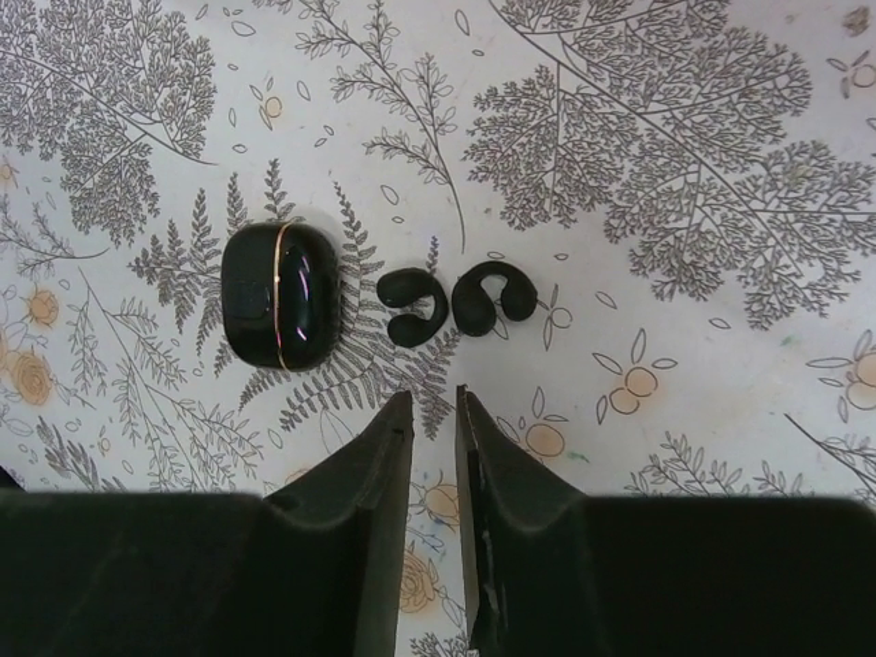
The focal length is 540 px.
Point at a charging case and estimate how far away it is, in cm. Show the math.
Location: (281, 281)
Opposite edges: (279, 225), (279, 367)
Apparent span = 367 - 225 = 142 px
True span ≈ 4.9 cm
Distance from the camera = focal length · true span / apparent span = 540 · 4.9 / 142 = 18.6 cm
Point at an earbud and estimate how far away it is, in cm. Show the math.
Location: (405, 286)
Opposite edges: (404, 268), (424, 341)
Apparent span = √((424 - 404)² + (341 - 268)²) = 76 px
True span ≈ 2.6 cm
Distance from the camera = focal length · true span / apparent span = 540 · 2.6 / 76 = 18.5 cm
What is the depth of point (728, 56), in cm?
14.7
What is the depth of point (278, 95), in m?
0.199
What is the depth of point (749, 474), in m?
0.160
